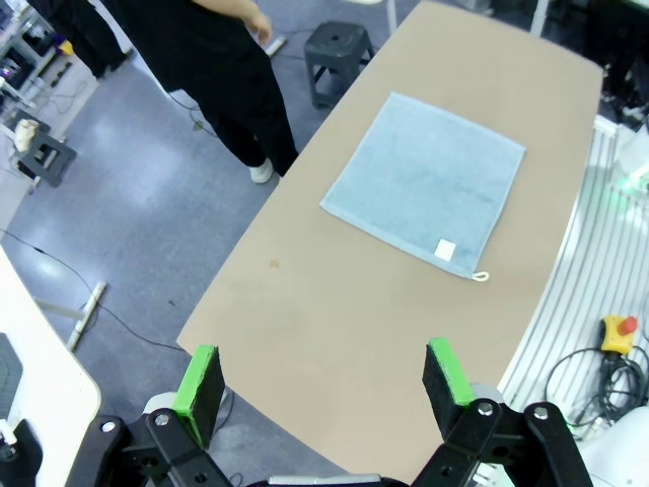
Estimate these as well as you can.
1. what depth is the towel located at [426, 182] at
29.1 in
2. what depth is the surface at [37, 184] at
98.1 in
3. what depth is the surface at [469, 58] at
32.7 in
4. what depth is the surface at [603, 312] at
27.1 in
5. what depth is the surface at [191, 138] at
84.1 in
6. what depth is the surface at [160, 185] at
81.5 in
